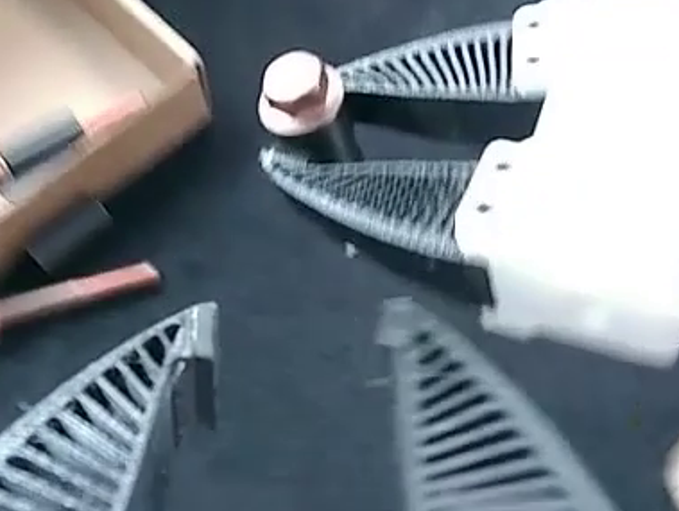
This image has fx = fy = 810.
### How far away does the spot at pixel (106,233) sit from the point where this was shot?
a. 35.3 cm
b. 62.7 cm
a. 35.3 cm

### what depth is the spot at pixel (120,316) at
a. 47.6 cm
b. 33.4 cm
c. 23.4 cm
b. 33.4 cm

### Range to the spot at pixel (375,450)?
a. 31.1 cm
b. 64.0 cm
a. 31.1 cm

